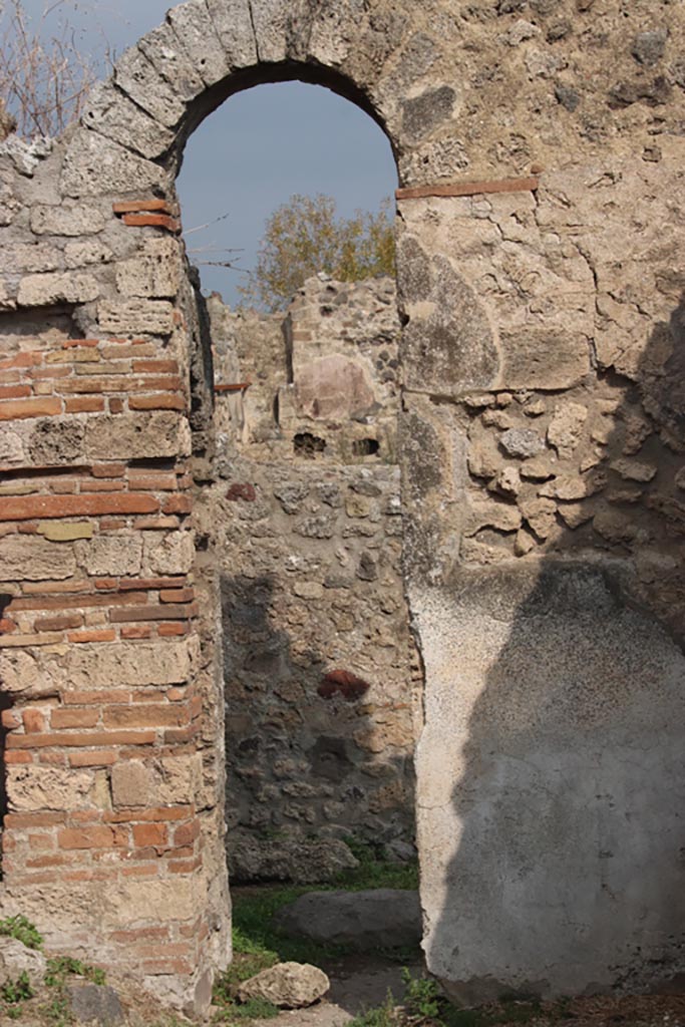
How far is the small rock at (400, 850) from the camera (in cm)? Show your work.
Endpoints: (384, 850), (416, 850)
Real size ≈ 20.2 cm
Size in the image = 416 − 384 = 32 px
Focal length ≈ 1310 px
Distance = focal length × real size ÷ size in the image = 1310 × 20.2 ÷ 32 = 826.9 cm
